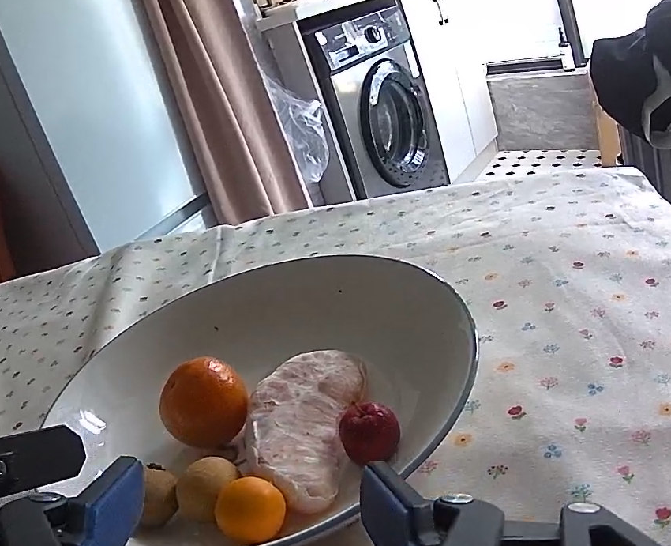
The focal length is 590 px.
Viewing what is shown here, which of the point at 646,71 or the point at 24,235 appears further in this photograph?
the point at 24,235

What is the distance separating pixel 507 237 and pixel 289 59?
1.327 metres

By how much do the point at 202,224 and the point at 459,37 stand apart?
160.1cm

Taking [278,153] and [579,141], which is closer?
[278,153]

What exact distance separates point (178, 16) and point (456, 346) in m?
1.144

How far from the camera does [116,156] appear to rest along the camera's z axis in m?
1.088

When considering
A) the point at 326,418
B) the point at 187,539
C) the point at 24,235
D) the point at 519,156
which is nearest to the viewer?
the point at 187,539

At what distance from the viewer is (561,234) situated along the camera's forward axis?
34.6 centimetres

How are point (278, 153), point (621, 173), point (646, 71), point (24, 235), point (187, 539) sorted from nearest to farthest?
point (187, 539) → point (621, 173) → point (646, 71) → point (24, 235) → point (278, 153)

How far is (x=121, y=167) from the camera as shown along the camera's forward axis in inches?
43.18

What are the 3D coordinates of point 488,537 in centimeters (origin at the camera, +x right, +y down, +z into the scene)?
(2.4, 3.9, 8.0)

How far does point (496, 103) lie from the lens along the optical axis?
2.578 m

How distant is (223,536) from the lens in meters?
0.194

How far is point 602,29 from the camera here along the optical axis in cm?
222.2

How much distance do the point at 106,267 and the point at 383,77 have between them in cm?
146.6

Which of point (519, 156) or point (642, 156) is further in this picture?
point (519, 156)

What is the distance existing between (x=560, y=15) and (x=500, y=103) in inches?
20.38

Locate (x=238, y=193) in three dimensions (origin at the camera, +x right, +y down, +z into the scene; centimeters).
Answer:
(-21.4, -17.9, 130.5)

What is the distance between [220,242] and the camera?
50.3 cm

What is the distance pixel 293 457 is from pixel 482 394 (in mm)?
87

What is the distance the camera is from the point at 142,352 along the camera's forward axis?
306 mm

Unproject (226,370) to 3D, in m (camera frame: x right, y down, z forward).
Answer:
(-0.048, 0.043, 0.252)

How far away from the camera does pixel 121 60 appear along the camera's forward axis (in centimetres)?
108.8
